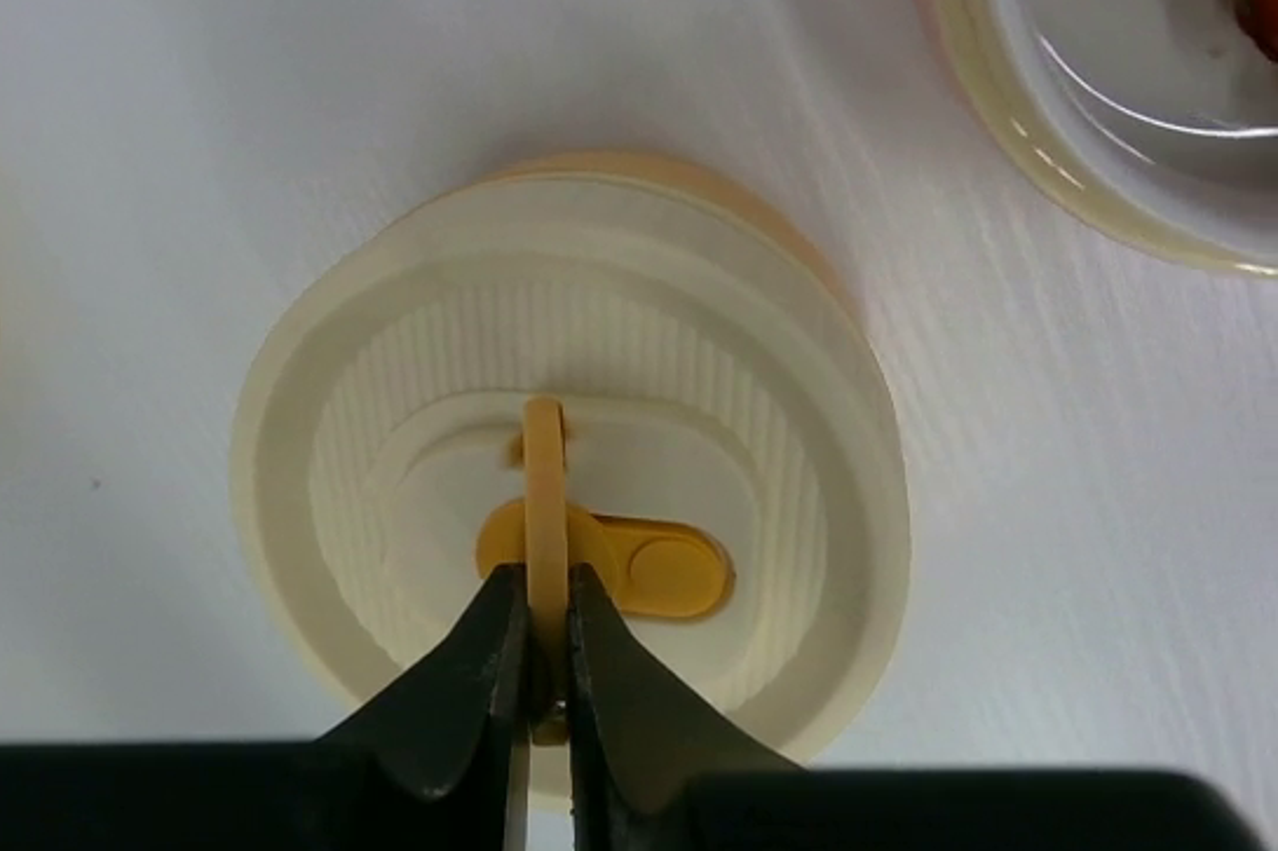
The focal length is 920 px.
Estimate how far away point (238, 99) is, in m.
0.197
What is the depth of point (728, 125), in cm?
17.6
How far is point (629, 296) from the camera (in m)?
0.135
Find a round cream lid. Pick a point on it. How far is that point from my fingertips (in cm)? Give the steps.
Where the fingertips would meet: pixel (545, 586), depth ≈ 14.9 cm
Round cream lid: pixel (608, 284), depth ≈ 13.5 cm
Ahead = object depth - fingertip depth = 13.5 - 14.9 = -1.4 cm
Right of the fingertips ≈ 0.9 cm
Down from the fingertips ≈ -4.6 cm
Distance = √(ahead² + right² + down²) = √((-1.4)² + 0.9² + (-4.6)²) = 4.9 cm
